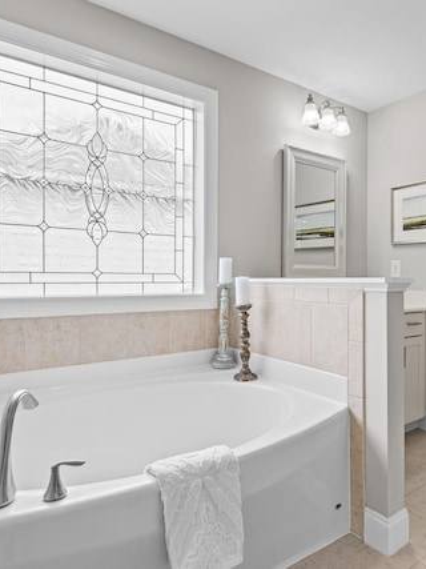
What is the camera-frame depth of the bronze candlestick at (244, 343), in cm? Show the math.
Opposite edges: (246, 304), (245, 382)
Actual span parallel to the image plane ≈ 39.8 cm
Span in pixels = √((246 - 245)² + (382 - 304)²) = 78 px
Focal length ≈ 420 px
Distance = focal length × actual span / span in pixels = 420 × 39.8 / 78 = 214.3 cm
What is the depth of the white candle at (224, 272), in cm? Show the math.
Opposite edges: (225, 256), (225, 284)
Actual span parallel to the image plane ≈ 15.6 cm
Span in pixels = 284 - 256 = 28 px
Distance = focal length × actual span / span in pixels = 420 × 15.6 / 28 = 234.0 cm
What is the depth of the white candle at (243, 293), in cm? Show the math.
Opposite edges: (241, 276), (242, 306)
Actual span parallel to the image plane ≈ 15.6 cm
Span in pixels = √((242 - 241)² + (306 - 276)²) = 30 px
Distance = focal length × actual span / span in pixels = 420 × 15.6 / 30 = 218.4 cm
